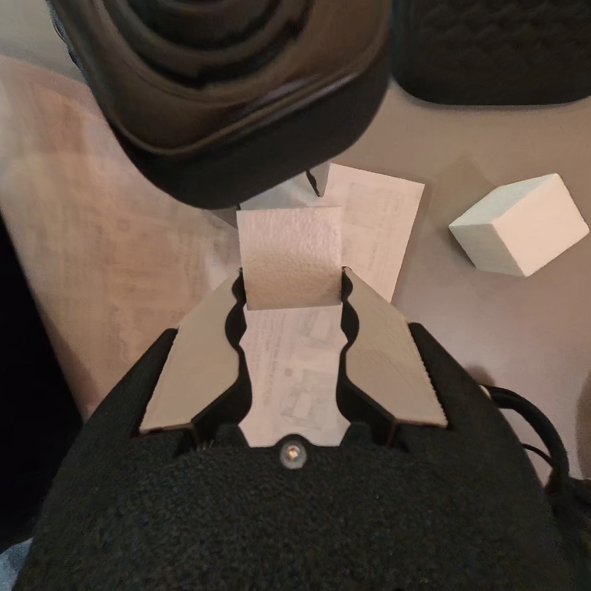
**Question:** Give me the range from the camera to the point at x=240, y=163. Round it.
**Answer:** 4 cm

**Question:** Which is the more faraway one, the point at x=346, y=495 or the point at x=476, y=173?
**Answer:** the point at x=476, y=173

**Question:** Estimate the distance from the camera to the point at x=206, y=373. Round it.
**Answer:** 7 cm

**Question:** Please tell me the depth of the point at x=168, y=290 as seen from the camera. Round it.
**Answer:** 21 cm

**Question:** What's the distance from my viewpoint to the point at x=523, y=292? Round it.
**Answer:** 23 cm

